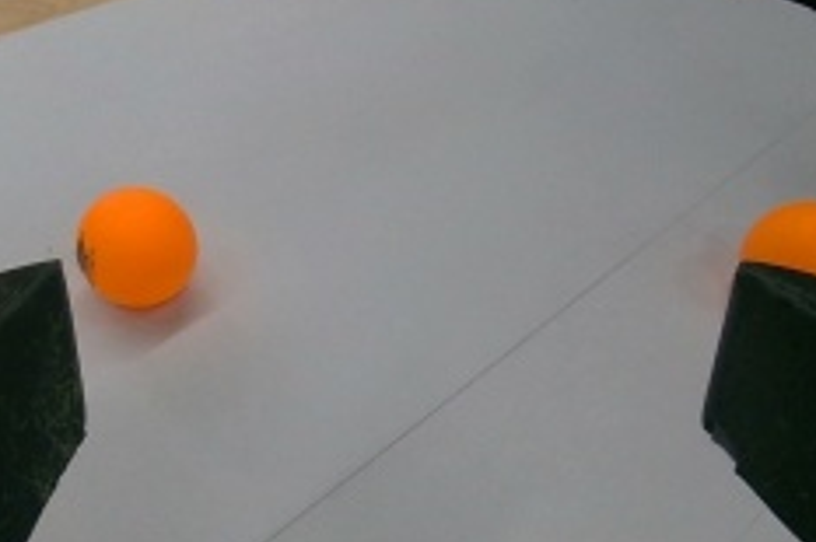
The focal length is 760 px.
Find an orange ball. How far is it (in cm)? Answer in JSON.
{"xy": [138, 239], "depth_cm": 24.1}
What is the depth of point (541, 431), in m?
0.244
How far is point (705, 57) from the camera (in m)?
0.416
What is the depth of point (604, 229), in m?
0.313
